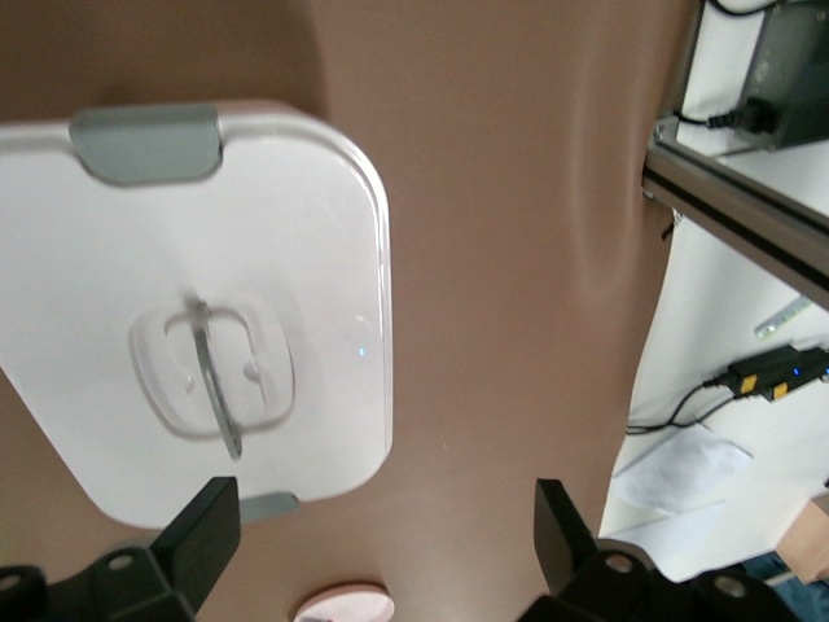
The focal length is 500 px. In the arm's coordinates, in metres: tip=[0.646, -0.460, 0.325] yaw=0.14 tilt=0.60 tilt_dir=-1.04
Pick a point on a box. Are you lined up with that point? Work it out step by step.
Box: pixel (310, 259)
Spot straight below the gripper: (324, 253)
Error right in the image ≈ -0.009 m
Error up in the image ≈ -0.003 m
Image right, in the arm's axes = (cos(yaw), sin(yaw)) = (cos(0.14), sin(0.14)) = (0.990, 0.140)
Image up, in the arm's axes = (-sin(yaw), cos(yaw)) = (-0.140, 0.990)
Move = error right × image right + error up × image up = -0.009 × (0.990, 0.140) + (-0.003) × (-0.140, 0.990) = (-0.008, -0.004) m
Goal = tip + move = (0.646, -0.460) + (-0.008, -0.004) = (0.638, -0.464) m
Distance to move = √((-0.008)² + (-0.004)²) = 0.009 m
Lined up (within 0.02 m)? 0.009 < 0.02, so yes
